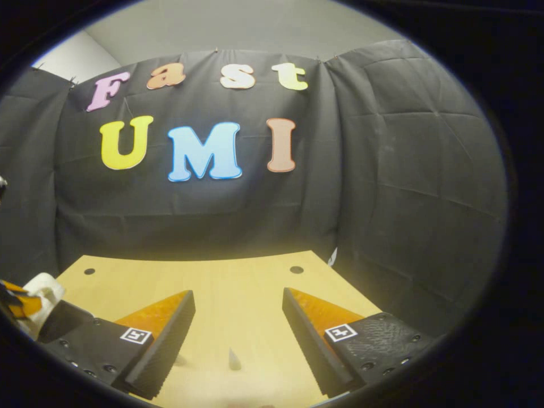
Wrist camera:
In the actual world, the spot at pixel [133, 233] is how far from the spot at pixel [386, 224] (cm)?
roughly 114.0 cm
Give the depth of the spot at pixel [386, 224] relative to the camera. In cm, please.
About 72.5 cm from the camera.
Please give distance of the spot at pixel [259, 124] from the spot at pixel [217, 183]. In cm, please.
~37.2 cm
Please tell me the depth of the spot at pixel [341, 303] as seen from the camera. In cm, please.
46.8 cm.
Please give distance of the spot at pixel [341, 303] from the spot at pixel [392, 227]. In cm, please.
Around 44.9 cm, point to point.
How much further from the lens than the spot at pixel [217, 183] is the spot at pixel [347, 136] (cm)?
Something like 14.2 cm.
